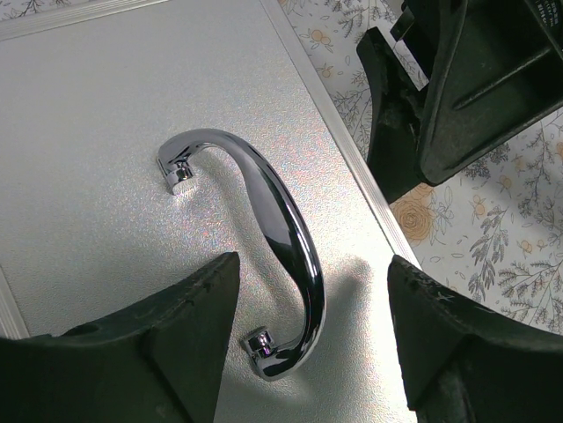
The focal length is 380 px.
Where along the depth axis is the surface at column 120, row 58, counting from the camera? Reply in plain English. The depth is 17.6 cm.
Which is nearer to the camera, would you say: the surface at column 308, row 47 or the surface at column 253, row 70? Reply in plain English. The surface at column 253, row 70 is closer.
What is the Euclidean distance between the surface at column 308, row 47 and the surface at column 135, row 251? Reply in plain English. I get 29.3 cm.
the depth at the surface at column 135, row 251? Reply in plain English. It's 15.9 cm away.
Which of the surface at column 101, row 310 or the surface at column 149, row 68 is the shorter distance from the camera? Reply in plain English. That would be the surface at column 101, row 310.
